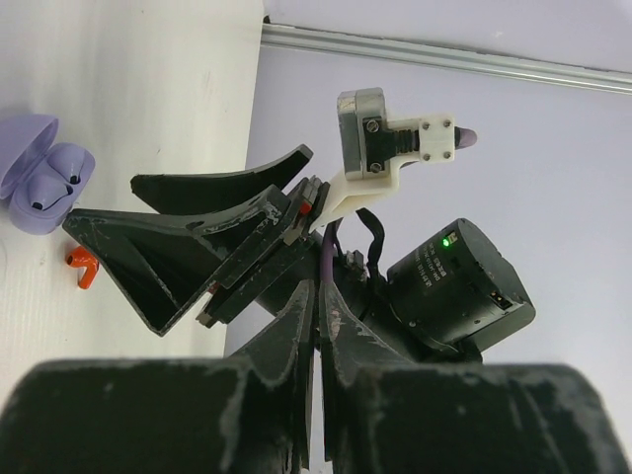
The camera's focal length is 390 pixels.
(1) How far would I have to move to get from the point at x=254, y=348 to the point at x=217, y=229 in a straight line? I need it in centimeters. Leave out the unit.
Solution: 9.9
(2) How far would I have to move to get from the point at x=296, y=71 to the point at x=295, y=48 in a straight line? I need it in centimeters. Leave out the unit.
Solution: 4.6
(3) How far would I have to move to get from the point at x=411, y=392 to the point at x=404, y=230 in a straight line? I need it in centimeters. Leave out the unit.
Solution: 77.5
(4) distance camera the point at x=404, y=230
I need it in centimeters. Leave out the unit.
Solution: 79.6
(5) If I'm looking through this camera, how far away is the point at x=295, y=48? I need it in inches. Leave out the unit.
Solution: 30.6
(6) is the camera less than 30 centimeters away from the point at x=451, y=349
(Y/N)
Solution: Y
